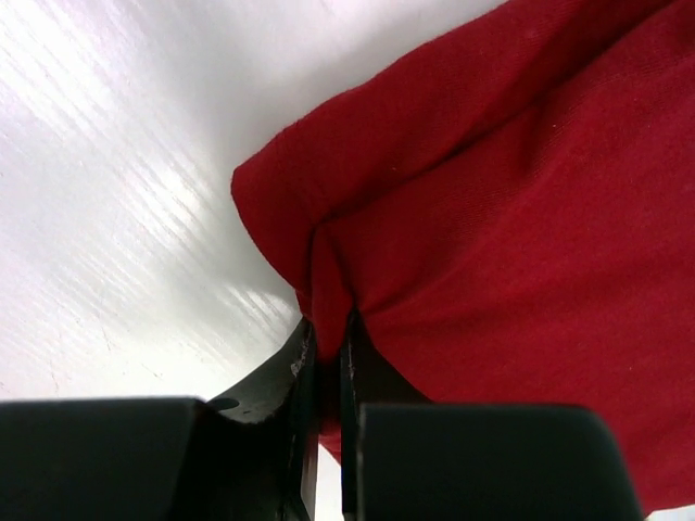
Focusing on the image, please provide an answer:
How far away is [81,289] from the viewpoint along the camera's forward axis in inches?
5.13

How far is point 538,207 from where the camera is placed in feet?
0.41

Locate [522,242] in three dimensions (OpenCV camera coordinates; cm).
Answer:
(5.2, -0.6, 13.0)

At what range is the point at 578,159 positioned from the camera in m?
0.12

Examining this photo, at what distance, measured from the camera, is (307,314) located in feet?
0.46

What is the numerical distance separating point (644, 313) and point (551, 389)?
45mm

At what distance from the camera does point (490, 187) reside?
116mm

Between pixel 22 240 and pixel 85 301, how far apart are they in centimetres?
2.4

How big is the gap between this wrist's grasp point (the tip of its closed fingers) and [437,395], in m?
0.05

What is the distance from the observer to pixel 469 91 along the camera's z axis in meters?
0.10

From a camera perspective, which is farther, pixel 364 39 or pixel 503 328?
pixel 503 328

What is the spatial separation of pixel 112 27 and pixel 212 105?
27mm

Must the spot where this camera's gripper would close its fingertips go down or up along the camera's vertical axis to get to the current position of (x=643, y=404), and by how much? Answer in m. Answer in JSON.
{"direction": "down", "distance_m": 0.041}

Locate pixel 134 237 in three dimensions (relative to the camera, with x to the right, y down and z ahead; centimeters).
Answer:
(-6.3, -0.8, 12.5)

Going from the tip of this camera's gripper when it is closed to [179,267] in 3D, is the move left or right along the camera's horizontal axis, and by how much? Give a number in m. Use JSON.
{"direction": "left", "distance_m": 0.047}

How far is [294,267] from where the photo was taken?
12.7 centimetres

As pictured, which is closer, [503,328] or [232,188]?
[232,188]

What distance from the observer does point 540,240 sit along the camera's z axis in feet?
0.43

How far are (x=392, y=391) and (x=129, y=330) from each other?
0.331 feet

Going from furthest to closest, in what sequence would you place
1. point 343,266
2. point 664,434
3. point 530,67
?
point 664,434 > point 343,266 > point 530,67

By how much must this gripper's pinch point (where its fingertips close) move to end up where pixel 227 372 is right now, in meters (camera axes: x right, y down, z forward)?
(-0.040, 0.021, 0.008)

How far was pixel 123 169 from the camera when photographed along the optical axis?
0.375 feet

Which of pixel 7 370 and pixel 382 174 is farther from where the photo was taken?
pixel 7 370

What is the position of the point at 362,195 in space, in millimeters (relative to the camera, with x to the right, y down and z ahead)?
(3, -19, 119)

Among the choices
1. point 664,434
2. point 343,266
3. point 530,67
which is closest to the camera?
point 530,67

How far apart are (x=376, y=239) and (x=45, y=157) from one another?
0.09 metres

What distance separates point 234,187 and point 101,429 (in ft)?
0.30
